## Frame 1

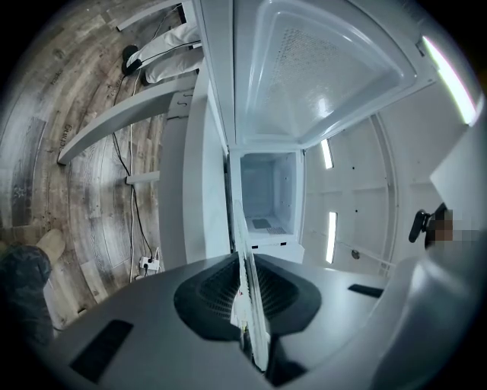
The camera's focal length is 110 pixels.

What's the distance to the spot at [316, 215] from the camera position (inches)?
Approximately 149.8 inches.

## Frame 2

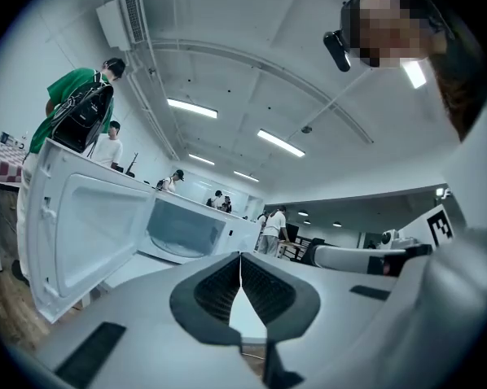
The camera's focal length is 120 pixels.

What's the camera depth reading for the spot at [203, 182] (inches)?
Maybe 216.8 inches.

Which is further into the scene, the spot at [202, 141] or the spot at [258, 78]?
The spot at [202, 141] sits farther back.

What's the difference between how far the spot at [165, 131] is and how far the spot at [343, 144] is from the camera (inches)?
46.9 inches behind.

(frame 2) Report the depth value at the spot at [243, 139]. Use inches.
I'd estimate 165.2 inches.

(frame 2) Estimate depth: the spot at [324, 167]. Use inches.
Approximately 123.3 inches.

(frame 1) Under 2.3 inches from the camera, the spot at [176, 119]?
no

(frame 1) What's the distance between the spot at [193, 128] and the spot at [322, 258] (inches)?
Roughly 173.8 inches in a straight line.

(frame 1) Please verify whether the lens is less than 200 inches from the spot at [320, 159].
yes

